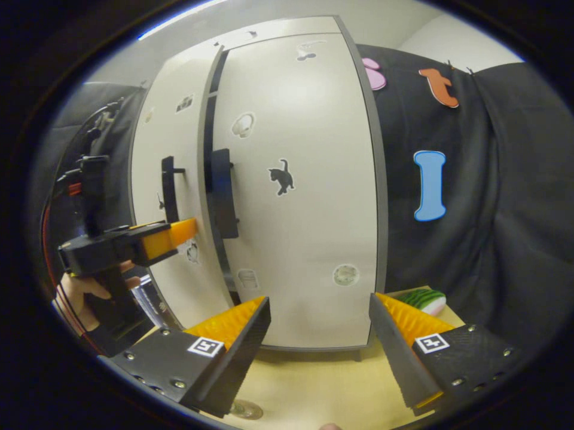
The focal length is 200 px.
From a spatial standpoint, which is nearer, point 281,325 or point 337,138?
point 337,138

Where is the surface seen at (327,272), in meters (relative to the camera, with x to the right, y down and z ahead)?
(0.062, 0.104, 0.284)

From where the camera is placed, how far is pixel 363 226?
259 millimetres

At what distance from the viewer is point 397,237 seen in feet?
2.021

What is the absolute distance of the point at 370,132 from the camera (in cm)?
23.3

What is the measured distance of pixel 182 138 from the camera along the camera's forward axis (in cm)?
22.9

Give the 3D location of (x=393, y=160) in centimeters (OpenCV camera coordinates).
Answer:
(36.3, -22.3, 56.9)

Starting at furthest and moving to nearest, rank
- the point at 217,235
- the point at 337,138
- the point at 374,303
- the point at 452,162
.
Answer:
the point at 452,162 > the point at 217,235 > the point at 337,138 > the point at 374,303

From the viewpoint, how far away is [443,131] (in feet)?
1.554

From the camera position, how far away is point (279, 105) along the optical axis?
0.253m

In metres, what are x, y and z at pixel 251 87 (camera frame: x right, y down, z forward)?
(-0.073, -0.247, 0.255)

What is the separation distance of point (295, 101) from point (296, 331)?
1.562 ft

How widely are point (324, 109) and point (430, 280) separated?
0.814 m

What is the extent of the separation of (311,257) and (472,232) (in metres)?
0.738

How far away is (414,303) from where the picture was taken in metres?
0.406

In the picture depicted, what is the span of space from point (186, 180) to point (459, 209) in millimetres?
838

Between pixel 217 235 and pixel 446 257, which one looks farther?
pixel 446 257

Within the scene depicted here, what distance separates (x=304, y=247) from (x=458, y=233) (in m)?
0.686

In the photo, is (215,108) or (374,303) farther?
(215,108)

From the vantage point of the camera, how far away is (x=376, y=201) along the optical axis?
0.248m

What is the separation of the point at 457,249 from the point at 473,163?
0.413 m

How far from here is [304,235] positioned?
0.281 m

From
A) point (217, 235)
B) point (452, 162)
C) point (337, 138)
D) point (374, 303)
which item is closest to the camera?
point (374, 303)
